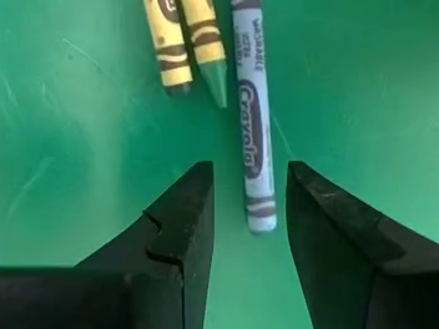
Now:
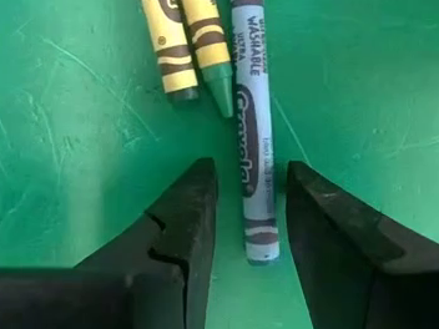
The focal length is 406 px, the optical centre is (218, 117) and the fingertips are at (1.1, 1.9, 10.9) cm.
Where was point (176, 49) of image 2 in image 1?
[173, 48]
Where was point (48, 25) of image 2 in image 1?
[58, 21]
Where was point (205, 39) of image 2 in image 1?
[202, 38]
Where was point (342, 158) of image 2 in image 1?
[332, 147]
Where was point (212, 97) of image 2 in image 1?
[208, 91]
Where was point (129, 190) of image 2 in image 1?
[131, 168]
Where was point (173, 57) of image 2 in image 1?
[171, 56]
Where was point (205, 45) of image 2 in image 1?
[202, 44]
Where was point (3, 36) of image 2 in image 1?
[18, 30]
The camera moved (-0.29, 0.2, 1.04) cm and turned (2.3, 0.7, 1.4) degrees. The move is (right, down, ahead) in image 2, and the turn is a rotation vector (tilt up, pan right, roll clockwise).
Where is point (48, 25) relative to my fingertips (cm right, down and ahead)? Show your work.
Same point in image 1: (58, 21)
Lens distortion: small
Without the rotation = (58, 21) rotated by (-2.3, -0.7, -1.4) degrees = (52, 42)
Disparity in y = 42 - 25 = 17 px
Pixels from centre = 42 - 117 = -75 px
Depth = (focal length * move down - pixels from centre * move ahead) / disparity = (406 * 0.2 - (-75) * 1.04) / 17 = (81.2 - (-78)) / 17 = 159.2 / 17 = 9.4 cm
Right of the camera = (x - centre x) * depth / focal length = (48 - 218) * 9.4 / 406 = -3.9 cm
Down from the camera = (y - centre y) * depth / focal length = (25 - 117) * 9.4 / 406 = -2.1 cm
Offset = (right, down, depth) - fingertips = (-3.9, -2.1, 9.4) - (1.1, 1.9, 10.9) = (-5.0, -4.0, -1.5) cm
Between the fingers? no
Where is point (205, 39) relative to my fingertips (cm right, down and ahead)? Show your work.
Same point in image 1: (202, 38)
Lens distortion: small
Without the rotation = (202, 38) rotated by (-2.3, -0.7, -1.4) degrees = (195, 55)
Disparity in y = 55 - 39 = 16 px
Pixels from centre = 55 - 117 = -62 px
Depth = (focal length * move down - pixels from centre * move ahead) / disparity = (406 * 0.2 - (-62) * 1.04) / 16 = (81.2 - (-64.48)) / 16 = 145.68 / 16 = 9.1 cm
Right of the camera = (x - centre x) * depth / focal length = (205 - 218) * 9.1 / 406 = -0.3 cm
Down from the camera = (y - centre y) * depth / focal length = (39 - 117) * 9.1 / 406 = -1.7 cm
Offset = (right, down, depth) - fingertips = (-0.3, -1.7, 9.1) - (1.1, 1.9, 10.9) = (-1.4, -3.6, -1.8) cm
Between the fingers? no
